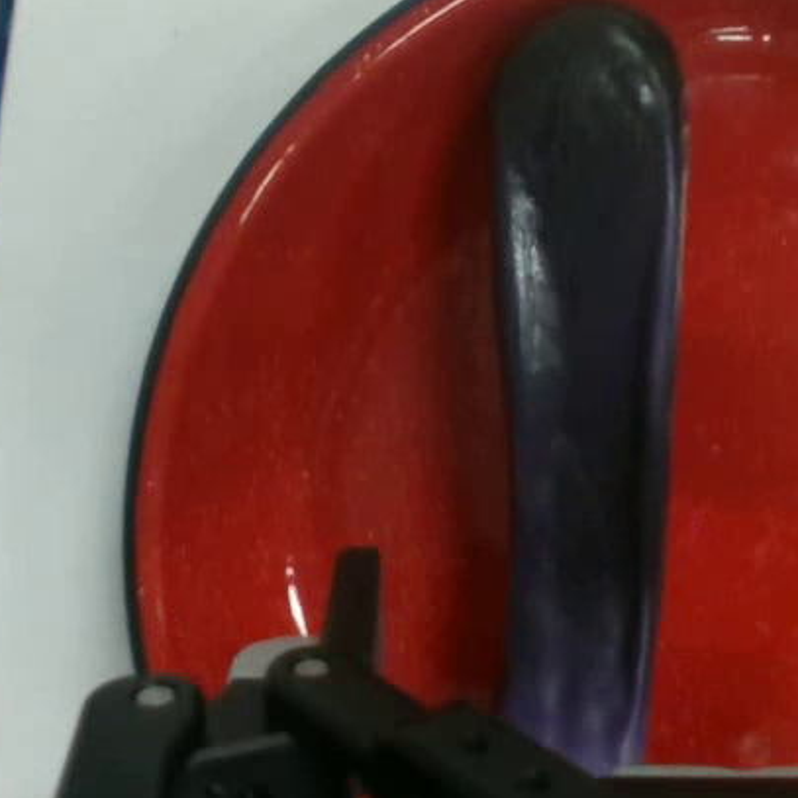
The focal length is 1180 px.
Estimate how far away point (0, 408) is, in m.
0.27
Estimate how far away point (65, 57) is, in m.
0.28
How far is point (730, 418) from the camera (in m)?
0.25
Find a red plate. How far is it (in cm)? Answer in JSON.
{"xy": [344, 349], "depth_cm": 26.3}
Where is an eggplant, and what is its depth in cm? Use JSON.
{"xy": [591, 291], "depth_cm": 22.7}
